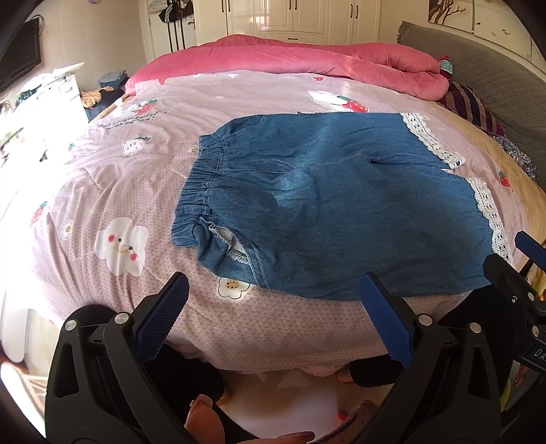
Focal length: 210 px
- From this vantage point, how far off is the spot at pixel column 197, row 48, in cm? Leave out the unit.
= 72.3
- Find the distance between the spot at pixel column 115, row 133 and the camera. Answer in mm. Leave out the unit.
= 394
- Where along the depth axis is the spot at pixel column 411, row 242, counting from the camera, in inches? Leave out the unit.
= 7.4
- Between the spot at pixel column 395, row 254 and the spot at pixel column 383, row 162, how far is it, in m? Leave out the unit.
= 0.145
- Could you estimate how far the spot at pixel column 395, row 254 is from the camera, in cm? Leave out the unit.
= 18.1
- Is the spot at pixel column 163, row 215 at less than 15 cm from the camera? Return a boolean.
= false
